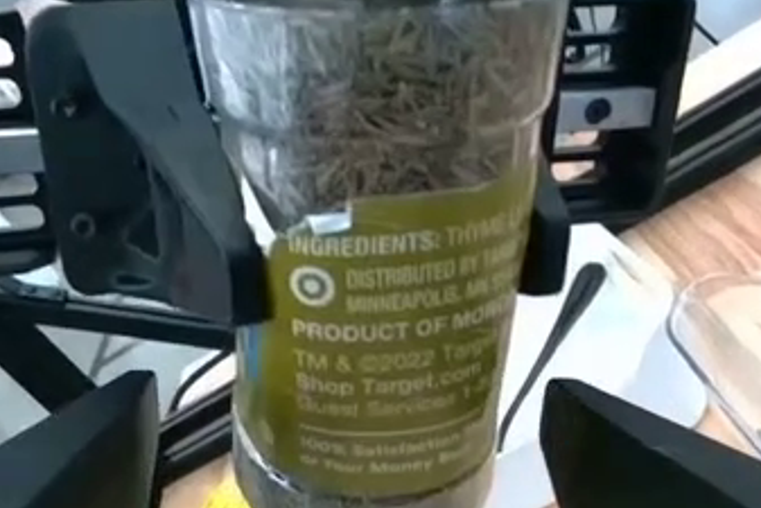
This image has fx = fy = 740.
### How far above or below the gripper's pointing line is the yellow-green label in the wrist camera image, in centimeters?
1.4 up

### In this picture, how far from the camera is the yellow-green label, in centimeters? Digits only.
9.2

